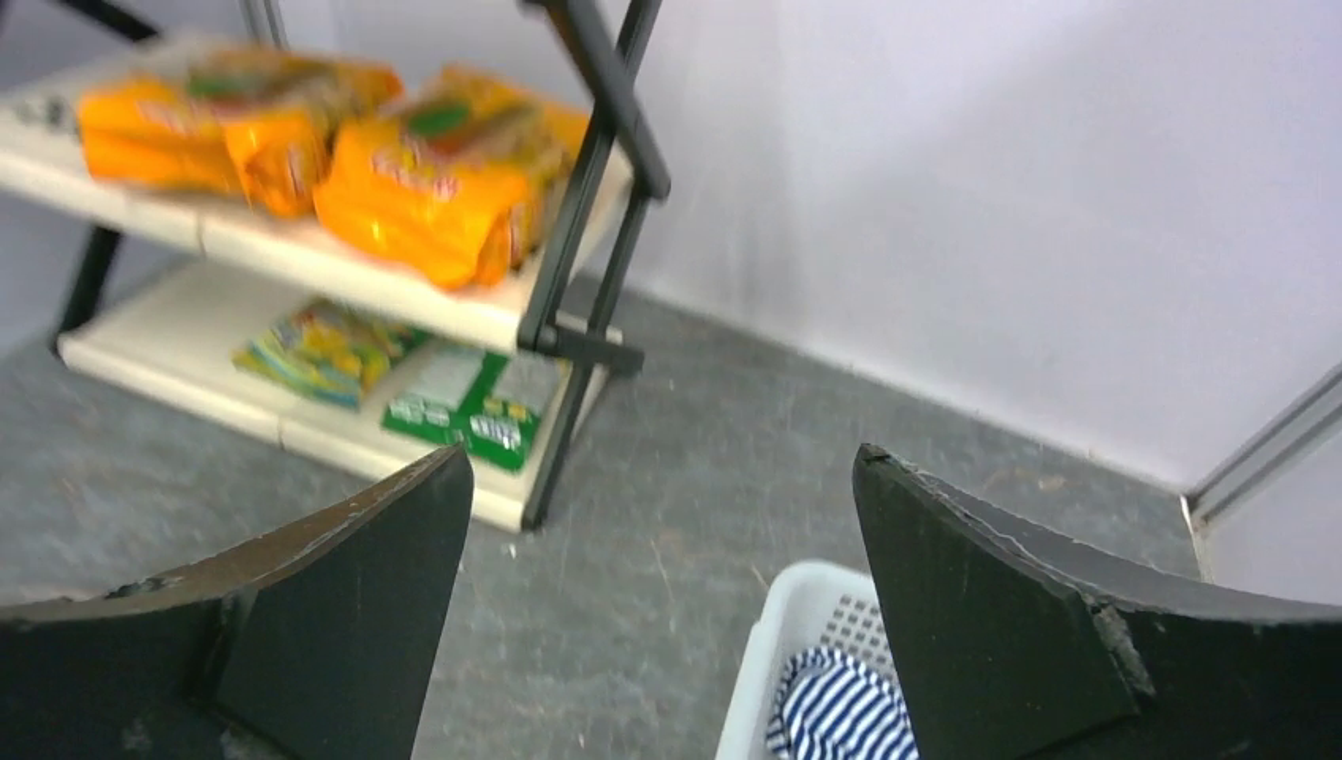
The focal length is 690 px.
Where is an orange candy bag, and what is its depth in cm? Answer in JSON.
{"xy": [220, 130], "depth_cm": 40.8}
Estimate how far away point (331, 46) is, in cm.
82.4
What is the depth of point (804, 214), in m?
0.72
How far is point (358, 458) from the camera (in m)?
0.58
